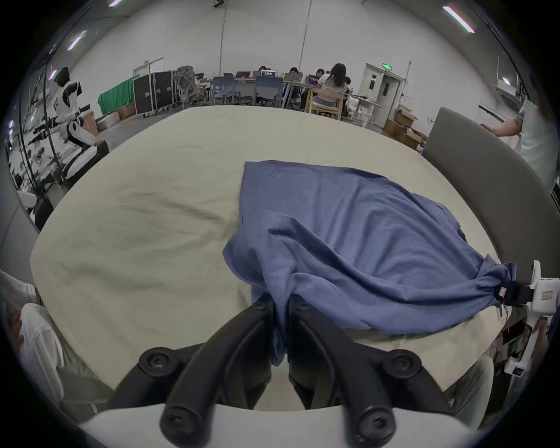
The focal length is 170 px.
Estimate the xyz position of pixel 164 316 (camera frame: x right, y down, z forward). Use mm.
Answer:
(-146, 115, 154)

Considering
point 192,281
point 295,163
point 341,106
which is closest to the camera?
point 192,281

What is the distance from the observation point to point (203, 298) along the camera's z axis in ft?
0.597

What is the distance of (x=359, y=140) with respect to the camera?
28.67 inches

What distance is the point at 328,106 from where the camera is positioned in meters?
2.215

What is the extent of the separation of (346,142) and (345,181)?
42.1 centimetres

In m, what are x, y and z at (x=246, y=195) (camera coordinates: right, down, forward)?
(-0.063, -0.055, 0.302)

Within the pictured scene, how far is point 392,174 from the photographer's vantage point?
19.86 inches

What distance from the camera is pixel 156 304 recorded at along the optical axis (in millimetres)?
161

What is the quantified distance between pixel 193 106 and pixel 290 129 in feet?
12.486

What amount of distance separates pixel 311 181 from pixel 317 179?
0.058 ft

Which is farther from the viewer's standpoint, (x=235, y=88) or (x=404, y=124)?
(x=404, y=124)

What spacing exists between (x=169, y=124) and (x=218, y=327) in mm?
1020

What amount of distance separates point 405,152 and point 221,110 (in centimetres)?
126.5

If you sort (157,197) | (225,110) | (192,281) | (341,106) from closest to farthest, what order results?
(192,281) → (157,197) → (225,110) → (341,106)

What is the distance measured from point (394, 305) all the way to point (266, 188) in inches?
11.28

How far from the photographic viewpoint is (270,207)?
0.872ft

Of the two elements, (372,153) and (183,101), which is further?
(183,101)

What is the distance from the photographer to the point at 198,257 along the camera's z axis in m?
0.218

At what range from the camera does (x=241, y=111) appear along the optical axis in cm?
87.9

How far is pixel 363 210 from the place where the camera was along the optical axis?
0.303 meters

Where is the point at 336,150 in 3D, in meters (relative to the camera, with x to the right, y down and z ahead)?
(0.207, -0.276, 0.550)

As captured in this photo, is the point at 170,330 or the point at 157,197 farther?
the point at 157,197
